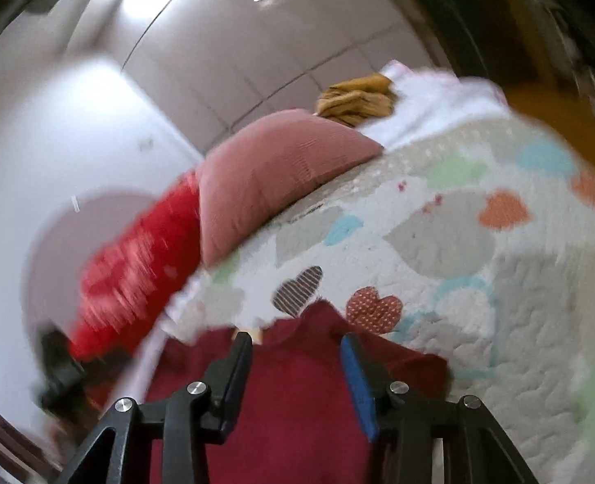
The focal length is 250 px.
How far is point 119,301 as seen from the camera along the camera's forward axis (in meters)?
0.494

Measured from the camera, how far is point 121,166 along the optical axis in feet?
5.002

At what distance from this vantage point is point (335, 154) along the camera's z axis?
1.453ft

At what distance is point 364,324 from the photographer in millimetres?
218

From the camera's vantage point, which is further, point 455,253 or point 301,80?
point 301,80

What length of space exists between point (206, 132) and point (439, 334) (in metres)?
2.367

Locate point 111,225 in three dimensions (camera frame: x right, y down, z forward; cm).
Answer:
(-121.4, -15.0, 133.7)

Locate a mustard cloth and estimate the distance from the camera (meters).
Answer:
[355, 100], 0.604 meters

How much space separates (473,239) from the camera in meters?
0.196

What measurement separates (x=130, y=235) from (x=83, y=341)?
395mm

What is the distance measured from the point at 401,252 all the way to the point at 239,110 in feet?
6.719

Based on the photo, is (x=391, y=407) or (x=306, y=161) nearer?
(x=391, y=407)

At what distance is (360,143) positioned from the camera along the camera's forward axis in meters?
0.435

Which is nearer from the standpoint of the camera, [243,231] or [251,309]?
[251,309]

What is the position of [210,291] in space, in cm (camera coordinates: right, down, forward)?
(-16.7, 9.3, 46.0)

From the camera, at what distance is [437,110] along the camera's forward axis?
0.433 metres

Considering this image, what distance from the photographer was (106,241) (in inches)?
50.51

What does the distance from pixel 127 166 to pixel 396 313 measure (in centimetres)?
205.9
